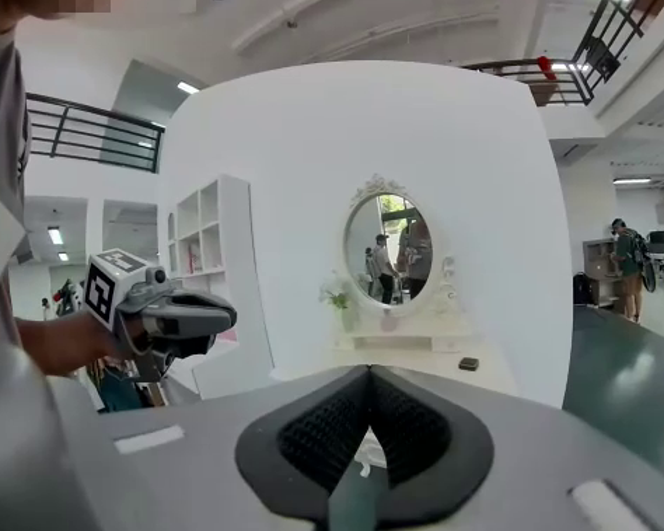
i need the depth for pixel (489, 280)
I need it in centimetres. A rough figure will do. 83
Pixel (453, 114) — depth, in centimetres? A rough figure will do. 84
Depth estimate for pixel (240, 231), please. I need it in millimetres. 1518
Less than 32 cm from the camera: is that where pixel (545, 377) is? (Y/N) N
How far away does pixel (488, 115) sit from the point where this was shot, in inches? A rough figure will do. 30
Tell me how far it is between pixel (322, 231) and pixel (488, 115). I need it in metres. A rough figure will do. 1.12
